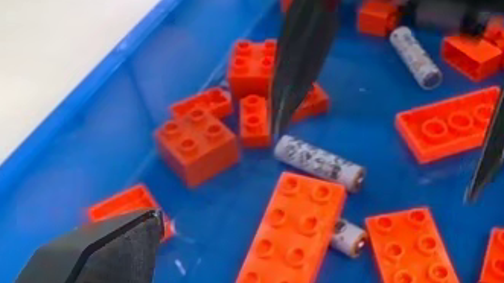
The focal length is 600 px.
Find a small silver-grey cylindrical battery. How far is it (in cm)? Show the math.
Location: (291, 151)
Opposite edges: (277, 144), (363, 182)
Apparent size = sqrt((363 - 277)**2 + (182 - 144)**2) = 94 px
Actual size ~ 4.6 cm
Distance = focal length * actual size / apparent size = 600 * 4.6 / 94 = 29.4 cm
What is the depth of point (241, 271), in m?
0.244
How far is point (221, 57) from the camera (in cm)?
34.2
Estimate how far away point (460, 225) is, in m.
0.266
